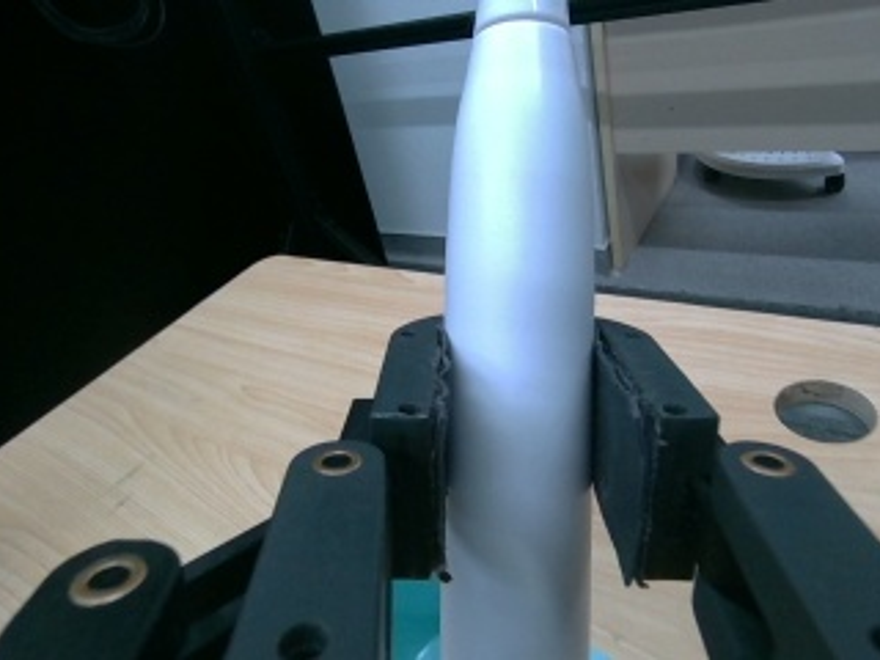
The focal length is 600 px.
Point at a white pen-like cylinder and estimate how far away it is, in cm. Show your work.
Position in the image: (518, 268)
Edge pixels: (445, 329), (591, 331)
Size in the image = sqrt((591 - 445)**2 + (331 - 329)**2) = 146 px
Actual size ~ 2.3 cm
Depth = focal length * actual size / size in the image = 600 * 2.3 / 146 = 9.5 cm
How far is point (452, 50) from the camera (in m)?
1.360
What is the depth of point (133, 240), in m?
1.129
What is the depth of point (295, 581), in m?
0.052
